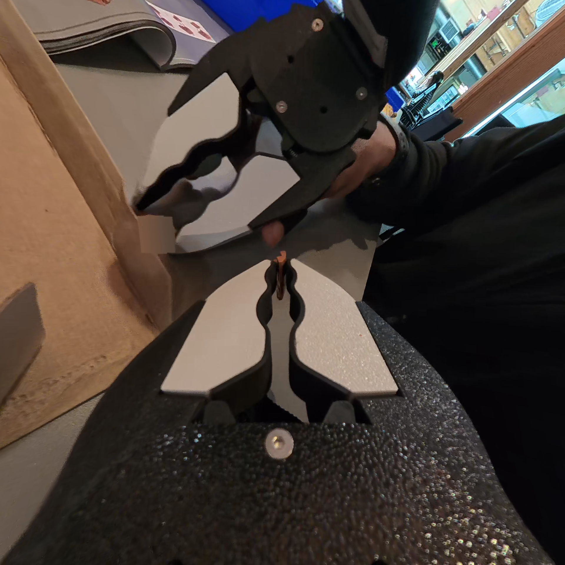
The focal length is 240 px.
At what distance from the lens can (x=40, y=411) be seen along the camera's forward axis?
9.3 cm

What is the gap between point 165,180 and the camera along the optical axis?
5.63 inches

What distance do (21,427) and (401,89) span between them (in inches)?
207.61

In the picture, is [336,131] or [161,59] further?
[161,59]

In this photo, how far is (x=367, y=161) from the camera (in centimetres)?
19.3

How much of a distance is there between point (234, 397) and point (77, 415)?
0.083 metres

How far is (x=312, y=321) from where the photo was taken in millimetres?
85

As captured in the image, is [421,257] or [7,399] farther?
[421,257]

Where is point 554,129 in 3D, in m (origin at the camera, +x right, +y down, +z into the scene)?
(0.300, -0.169, 0.262)

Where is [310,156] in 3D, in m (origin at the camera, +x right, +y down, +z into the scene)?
(0.015, -0.070, 0.132)

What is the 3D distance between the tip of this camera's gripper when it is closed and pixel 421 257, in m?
0.215

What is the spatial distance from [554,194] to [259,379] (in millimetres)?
316

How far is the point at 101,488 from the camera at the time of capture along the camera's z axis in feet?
0.140

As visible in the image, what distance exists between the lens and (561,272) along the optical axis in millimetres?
178

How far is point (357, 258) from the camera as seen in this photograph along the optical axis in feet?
1.000

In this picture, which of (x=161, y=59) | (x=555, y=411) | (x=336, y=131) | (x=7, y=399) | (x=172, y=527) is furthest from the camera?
(x=161, y=59)

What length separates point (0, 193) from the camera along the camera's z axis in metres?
0.114

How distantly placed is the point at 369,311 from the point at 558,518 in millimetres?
202

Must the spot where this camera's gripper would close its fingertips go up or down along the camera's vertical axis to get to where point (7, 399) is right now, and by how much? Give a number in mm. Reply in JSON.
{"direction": "down", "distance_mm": 55}

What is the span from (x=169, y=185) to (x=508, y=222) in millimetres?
295

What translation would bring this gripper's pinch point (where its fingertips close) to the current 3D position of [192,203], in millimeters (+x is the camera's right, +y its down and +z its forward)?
(-69, -51, 42)

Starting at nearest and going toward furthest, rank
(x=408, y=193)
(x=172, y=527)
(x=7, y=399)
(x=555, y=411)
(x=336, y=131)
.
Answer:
(x=172, y=527) < (x=7, y=399) < (x=336, y=131) < (x=555, y=411) < (x=408, y=193)

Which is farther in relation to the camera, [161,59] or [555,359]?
[161,59]

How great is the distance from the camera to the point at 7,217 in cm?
11.2

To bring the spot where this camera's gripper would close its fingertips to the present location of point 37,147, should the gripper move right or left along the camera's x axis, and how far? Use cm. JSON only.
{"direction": "left", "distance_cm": 13.4}

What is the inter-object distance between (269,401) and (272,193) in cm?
12.8

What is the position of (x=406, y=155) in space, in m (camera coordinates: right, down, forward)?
(0.129, -0.132, 0.246)
